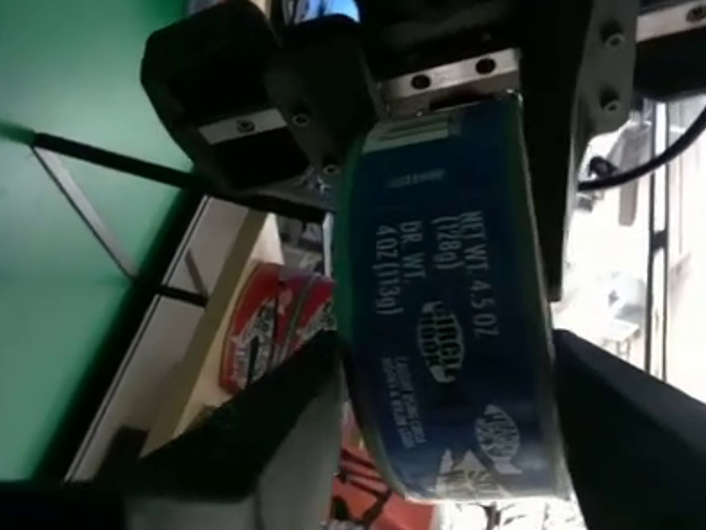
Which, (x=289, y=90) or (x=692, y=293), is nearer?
(x=289, y=90)

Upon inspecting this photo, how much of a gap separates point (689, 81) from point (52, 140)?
331 mm

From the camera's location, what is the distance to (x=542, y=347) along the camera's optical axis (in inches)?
3.36

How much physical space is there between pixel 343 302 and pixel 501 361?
26mm

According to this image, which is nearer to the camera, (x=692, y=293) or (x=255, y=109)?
(x=255, y=109)

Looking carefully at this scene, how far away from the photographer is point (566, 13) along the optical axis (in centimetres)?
13.4

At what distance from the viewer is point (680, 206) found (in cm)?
337.9

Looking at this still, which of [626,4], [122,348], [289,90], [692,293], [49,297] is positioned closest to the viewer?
[626,4]

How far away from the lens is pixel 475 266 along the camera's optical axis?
0.086 meters

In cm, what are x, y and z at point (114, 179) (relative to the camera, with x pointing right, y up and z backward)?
(-17.7, 6.4, -45.1)

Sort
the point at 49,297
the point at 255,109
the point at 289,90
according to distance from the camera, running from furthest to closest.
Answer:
the point at 49,297 > the point at 255,109 > the point at 289,90

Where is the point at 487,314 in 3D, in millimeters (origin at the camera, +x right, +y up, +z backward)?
(20, -7, -86)

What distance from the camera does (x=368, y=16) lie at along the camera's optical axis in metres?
0.167

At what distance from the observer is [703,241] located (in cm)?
321.5

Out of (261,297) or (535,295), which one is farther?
(261,297)

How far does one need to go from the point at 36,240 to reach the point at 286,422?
365mm

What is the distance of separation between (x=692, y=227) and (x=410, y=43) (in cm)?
373.6

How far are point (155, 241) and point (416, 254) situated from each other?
49.4 cm

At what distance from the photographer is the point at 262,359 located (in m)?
0.315

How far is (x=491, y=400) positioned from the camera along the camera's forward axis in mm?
87

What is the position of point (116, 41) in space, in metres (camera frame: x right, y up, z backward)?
(-0.159, 0.151, -0.405)

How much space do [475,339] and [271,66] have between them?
0.338 feet

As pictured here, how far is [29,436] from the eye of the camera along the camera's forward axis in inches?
17.01
